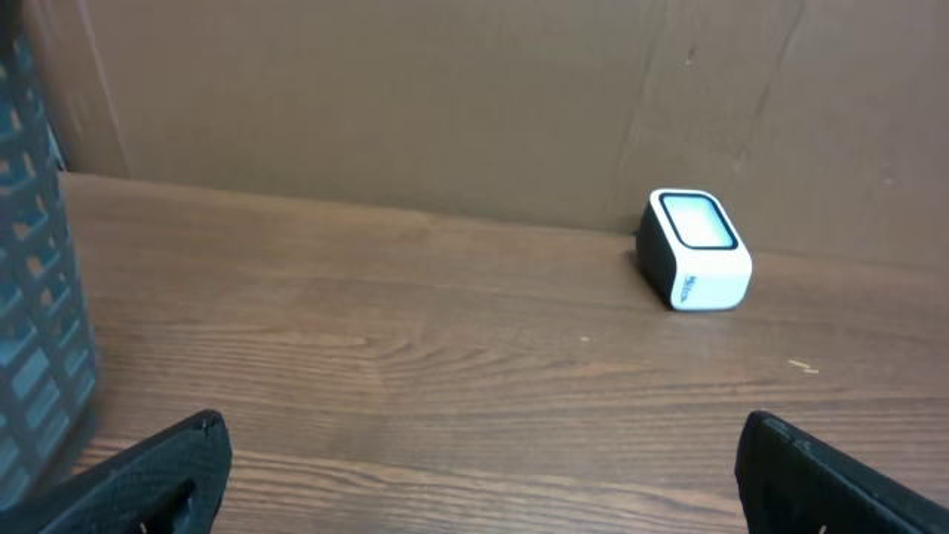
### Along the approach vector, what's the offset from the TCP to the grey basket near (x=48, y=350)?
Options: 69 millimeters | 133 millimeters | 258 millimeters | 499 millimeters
133 millimeters

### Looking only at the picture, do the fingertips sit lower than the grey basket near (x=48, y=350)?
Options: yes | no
yes

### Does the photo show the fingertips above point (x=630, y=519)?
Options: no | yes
yes

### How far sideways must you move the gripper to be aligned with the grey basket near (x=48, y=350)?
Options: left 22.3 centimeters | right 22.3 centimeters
left 22.3 centimeters

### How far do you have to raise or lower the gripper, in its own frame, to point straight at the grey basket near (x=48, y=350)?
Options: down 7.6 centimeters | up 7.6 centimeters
down 7.6 centimeters

